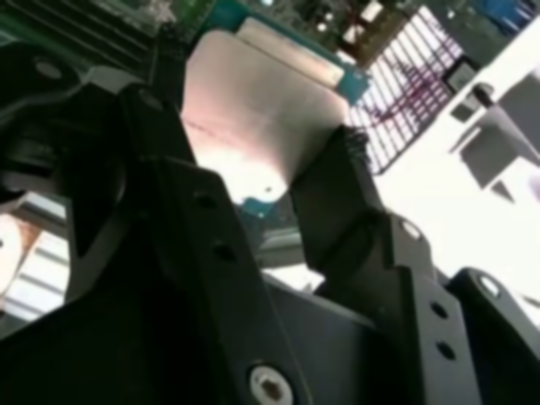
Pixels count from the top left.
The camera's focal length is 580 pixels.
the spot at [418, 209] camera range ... 514 mm
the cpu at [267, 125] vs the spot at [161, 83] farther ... the cpu at [267, 125]
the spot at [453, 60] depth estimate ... 279 mm
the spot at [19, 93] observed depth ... 91 mm
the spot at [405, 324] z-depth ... 91 mm
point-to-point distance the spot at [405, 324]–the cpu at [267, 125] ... 72 mm
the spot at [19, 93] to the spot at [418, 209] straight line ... 457 mm
